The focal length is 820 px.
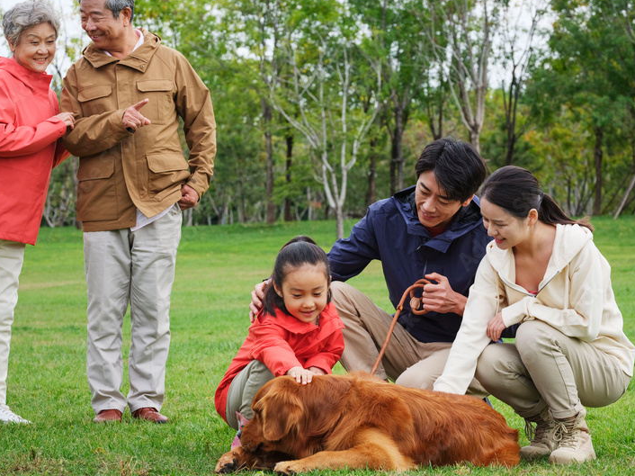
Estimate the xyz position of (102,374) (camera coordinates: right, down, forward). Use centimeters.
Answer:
(-146, 93, 555)

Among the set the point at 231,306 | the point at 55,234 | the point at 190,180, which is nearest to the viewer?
the point at 190,180

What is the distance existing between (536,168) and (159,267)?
52.6 meters

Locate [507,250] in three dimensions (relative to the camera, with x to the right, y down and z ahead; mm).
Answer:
(1032, 69, 4501)

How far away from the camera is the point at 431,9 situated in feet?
111

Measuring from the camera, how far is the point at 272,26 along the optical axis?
33.8 m

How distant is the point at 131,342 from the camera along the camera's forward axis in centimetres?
578

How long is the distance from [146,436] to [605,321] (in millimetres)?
2714

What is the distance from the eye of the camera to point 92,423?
5325 mm

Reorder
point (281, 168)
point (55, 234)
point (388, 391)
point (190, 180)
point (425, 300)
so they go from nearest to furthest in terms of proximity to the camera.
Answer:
point (388, 391) → point (425, 300) → point (190, 180) → point (55, 234) → point (281, 168)

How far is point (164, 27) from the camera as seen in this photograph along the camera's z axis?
41.0m

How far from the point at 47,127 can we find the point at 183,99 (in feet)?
3.53

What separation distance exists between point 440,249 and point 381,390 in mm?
1239

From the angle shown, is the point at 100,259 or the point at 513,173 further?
the point at 100,259

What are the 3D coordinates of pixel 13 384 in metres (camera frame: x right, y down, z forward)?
(-2.60, 1.25, 6.97)

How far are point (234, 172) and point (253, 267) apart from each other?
114ft

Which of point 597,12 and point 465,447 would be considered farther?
point 597,12

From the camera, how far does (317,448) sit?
4.00m

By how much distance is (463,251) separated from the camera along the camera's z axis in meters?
5.02

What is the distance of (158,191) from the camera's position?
18.4 feet

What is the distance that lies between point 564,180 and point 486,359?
57.8 meters

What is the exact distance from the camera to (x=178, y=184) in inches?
226

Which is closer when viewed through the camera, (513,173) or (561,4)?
(513,173)
